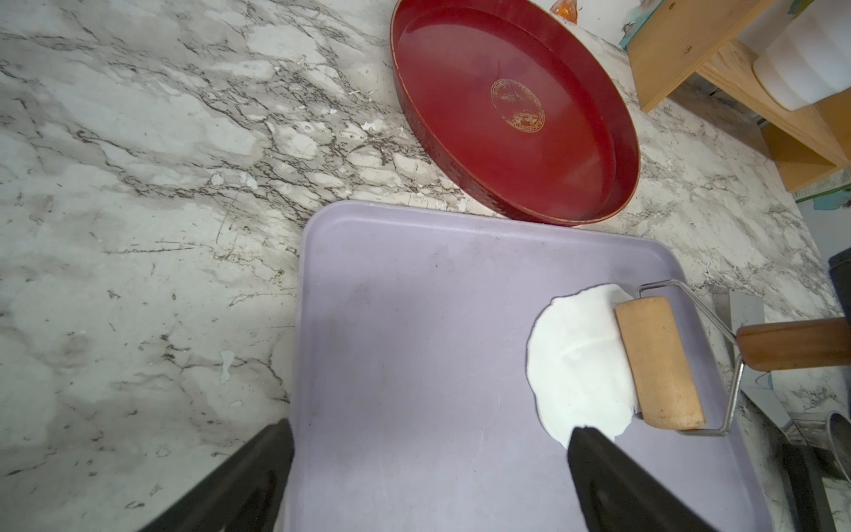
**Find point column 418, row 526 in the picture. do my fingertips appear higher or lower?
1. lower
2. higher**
2

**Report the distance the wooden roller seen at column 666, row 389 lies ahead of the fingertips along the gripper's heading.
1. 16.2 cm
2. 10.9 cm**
2

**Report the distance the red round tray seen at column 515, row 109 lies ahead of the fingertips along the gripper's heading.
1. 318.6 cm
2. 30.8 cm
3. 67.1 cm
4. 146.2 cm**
2

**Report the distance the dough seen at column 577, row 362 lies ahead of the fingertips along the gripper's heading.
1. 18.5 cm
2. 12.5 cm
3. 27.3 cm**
2

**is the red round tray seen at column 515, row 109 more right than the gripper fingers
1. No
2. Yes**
2

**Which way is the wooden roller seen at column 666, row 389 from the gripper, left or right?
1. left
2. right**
2

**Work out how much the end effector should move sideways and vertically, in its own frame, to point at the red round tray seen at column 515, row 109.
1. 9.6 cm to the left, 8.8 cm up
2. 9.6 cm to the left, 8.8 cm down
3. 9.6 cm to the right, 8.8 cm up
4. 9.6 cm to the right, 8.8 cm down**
3

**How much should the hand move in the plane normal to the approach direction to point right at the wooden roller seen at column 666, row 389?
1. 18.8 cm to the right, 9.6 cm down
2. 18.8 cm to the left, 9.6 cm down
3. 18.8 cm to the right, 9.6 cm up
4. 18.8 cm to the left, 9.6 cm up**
1

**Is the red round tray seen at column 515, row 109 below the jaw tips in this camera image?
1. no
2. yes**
1

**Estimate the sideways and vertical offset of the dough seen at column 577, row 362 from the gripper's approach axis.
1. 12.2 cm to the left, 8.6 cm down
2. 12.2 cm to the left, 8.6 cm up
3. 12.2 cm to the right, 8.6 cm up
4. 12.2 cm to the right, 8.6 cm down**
4

